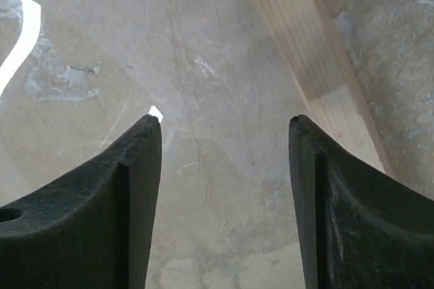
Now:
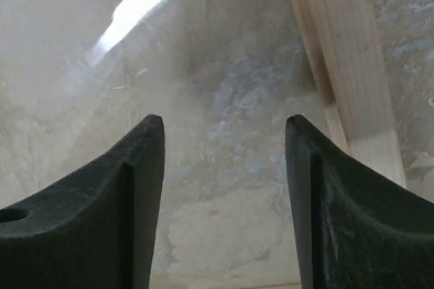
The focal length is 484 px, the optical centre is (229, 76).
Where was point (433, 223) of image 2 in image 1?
on the gripper
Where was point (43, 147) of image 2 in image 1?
hidden
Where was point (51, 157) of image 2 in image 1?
hidden
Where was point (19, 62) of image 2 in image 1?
hidden
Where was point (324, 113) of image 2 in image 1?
hidden
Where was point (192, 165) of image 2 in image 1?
[255, 224]
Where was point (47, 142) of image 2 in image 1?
hidden
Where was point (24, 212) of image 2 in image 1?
on the gripper
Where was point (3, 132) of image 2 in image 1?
hidden
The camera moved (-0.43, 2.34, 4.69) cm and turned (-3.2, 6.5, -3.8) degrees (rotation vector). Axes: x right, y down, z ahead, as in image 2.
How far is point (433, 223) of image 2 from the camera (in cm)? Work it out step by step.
Same point in image 1: it moves with the camera, so can't triangulate
Estimated depth: about 6.8 cm
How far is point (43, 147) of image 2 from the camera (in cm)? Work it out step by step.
Same point in image 1: hidden, so can't triangulate
Estimated depth: about 18.6 cm
